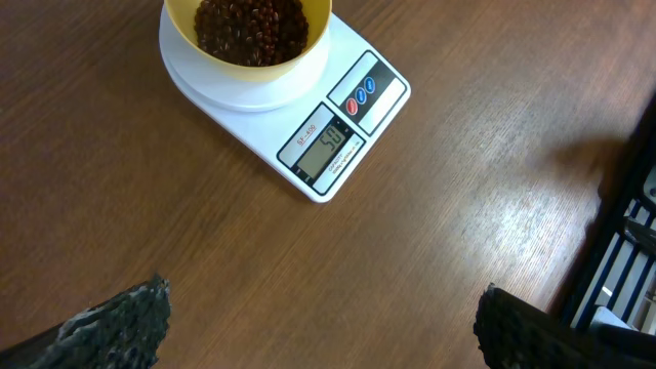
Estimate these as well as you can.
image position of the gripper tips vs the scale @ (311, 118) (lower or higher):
lower
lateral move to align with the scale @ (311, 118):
1.5 centimeters to the left
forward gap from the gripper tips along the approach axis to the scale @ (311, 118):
22.4 centimeters
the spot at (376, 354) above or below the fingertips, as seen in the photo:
below
